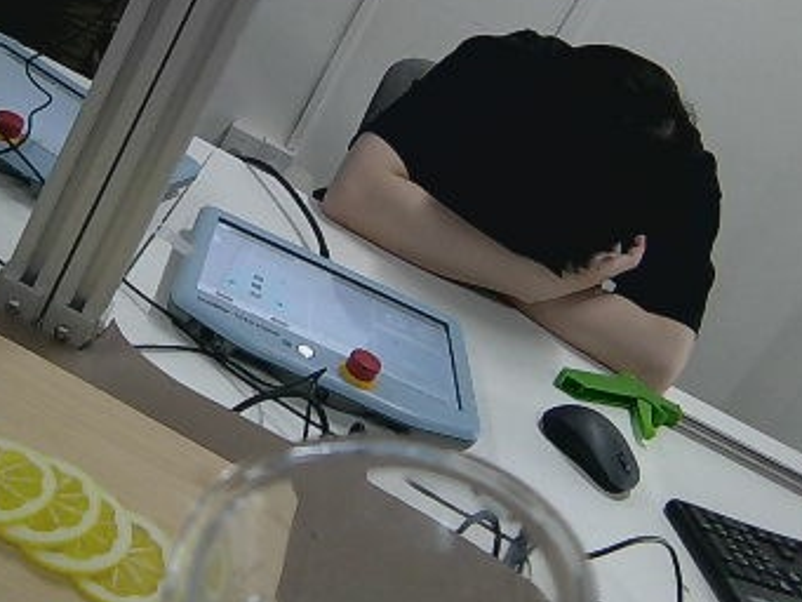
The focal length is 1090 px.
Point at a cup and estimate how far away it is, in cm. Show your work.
Position in the image: (356, 577)
Edges: (168, 577), (591, 577)
Size in the image = 591 − 168 = 423 px
True size ≈ 5.0 cm
Depth = focal length × true size / size in the image = 1090 × 5.0 / 423 = 12.9 cm
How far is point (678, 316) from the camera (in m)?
1.310
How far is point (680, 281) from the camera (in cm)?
131.9
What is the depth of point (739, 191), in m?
2.483
